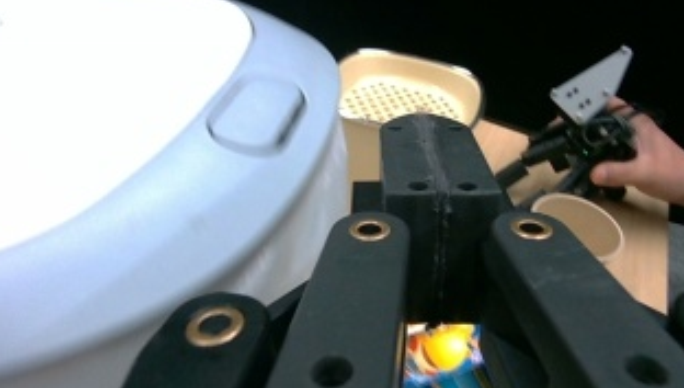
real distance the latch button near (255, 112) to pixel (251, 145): 1.5 cm
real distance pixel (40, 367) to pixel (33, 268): 1.9 cm
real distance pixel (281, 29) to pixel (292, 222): 9.6 cm
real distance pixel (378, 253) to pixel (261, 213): 5.5 cm
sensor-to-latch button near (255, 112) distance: 14.5 cm
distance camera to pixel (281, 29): 19.3 cm
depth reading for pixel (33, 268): 9.9 cm
